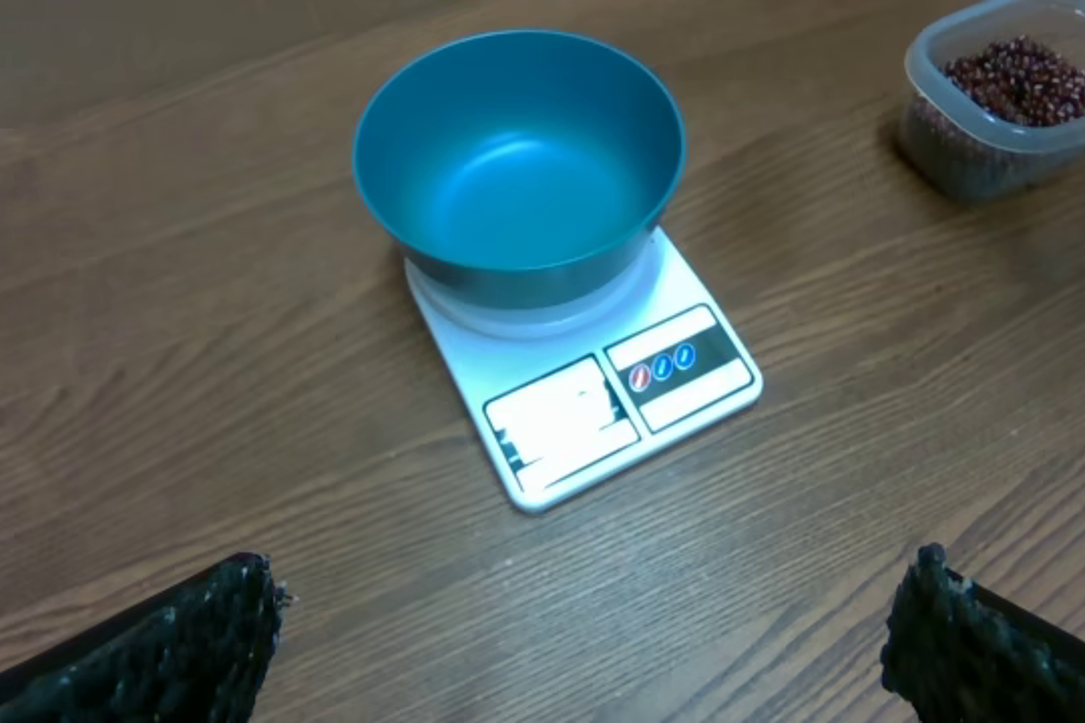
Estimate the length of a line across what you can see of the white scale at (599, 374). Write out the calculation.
True size: about 15.1 cm
Opposite edges: (461, 393), (698, 279)
Size in pixels = sqrt((698 - 461)^2 + (393 - 279)^2) = 263 px
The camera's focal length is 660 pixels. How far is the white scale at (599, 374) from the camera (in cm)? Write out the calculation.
Distance = focal length * true size / size in pixels = 660 * 15.1 / 263 = 37.9 cm
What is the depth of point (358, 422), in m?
0.366
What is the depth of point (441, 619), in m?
0.316
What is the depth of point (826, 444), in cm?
35.9
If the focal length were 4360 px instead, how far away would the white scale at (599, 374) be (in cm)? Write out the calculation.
Distance = focal length * true size / size in pixels = 4360 * 15.1 / 263 = 250.3 cm
